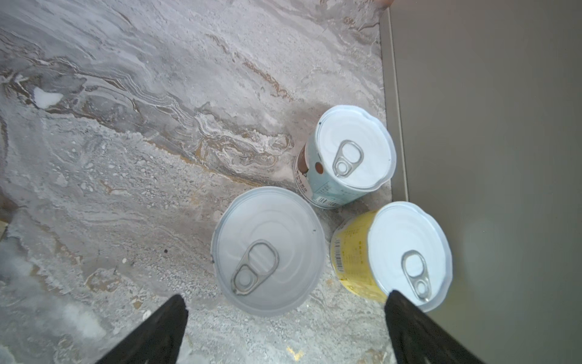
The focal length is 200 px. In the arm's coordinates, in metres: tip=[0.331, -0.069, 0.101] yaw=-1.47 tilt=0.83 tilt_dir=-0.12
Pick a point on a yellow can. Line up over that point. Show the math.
Yellow can: pixel (389, 247)
Where the gripper would land: (270, 296)
Offset right in the image ≈ 0.090 m
Offset up in the image ≈ 0.028 m
Image right, in the arm's axes = (cos(yaw), sin(yaw)) = (cos(-1.47), sin(-1.47)) = (0.101, -0.995)
Image up, in the arm's axes = (-sin(yaw), cos(yaw)) = (0.995, 0.101)
Move = offset right * image right + offset up * image up = 0.090 * (0.101, -0.995) + 0.028 * (0.995, 0.101) = (0.037, -0.087) m
Goal = tip + move = (0.331, -0.069) + (0.037, -0.087) = (0.368, -0.156) m
Distance to move = sqrt(0.037^2 + (-0.087)^2) = 0.095 m
Lined up to begin with (within 0.02 m)? 0.095 >= 0.02, so no
